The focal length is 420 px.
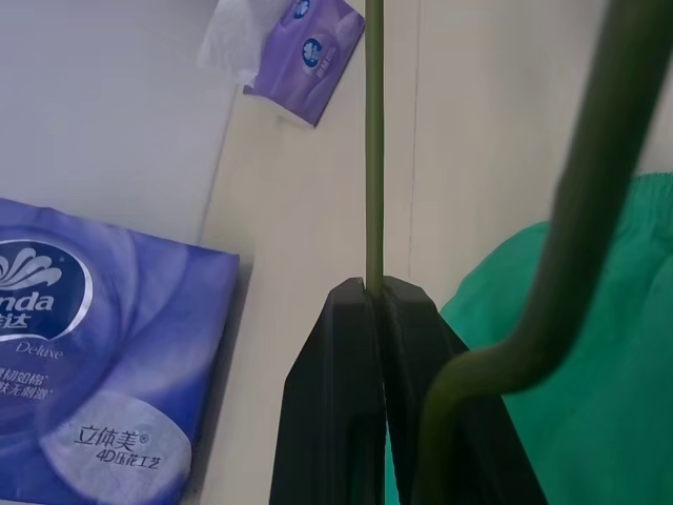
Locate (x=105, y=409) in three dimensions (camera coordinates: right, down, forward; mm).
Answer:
(-192, 129, 341)

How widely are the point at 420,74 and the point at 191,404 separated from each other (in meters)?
0.338

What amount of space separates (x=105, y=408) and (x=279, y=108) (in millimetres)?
315

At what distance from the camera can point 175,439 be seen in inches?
13.83

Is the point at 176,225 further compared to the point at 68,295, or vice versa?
the point at 176,225

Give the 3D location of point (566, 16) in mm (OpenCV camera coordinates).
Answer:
(130, -136, 232)

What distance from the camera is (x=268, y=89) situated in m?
0.395

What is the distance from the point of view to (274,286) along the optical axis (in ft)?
1.282

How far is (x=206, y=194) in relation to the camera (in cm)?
60.9

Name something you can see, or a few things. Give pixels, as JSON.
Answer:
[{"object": "wire", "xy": [373, 157]}]

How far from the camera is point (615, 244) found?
0.159 metres

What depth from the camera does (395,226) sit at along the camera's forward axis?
0.287 m

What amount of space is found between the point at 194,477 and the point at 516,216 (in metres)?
0.376

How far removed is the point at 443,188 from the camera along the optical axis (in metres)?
0.264

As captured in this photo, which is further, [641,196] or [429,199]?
[429,199]

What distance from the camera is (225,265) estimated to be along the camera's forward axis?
15.86 inches

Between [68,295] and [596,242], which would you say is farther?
[68,295]

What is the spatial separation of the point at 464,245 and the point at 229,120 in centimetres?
52.7
